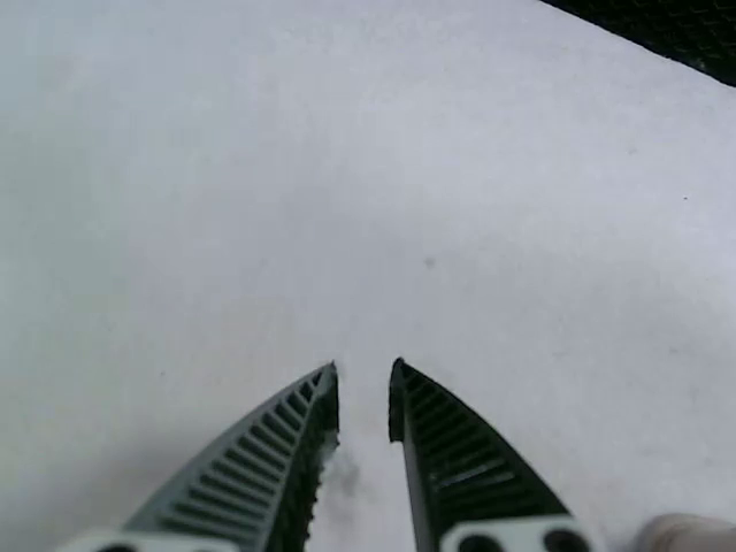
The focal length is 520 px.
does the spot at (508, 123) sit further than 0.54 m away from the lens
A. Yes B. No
B
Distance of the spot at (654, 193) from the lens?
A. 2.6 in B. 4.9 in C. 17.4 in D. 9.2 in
D
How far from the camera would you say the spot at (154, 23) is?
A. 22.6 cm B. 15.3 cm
A
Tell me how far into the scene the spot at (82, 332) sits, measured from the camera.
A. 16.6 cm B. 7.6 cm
A
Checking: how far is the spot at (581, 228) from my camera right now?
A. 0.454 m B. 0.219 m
B
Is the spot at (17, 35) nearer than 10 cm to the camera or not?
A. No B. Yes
A
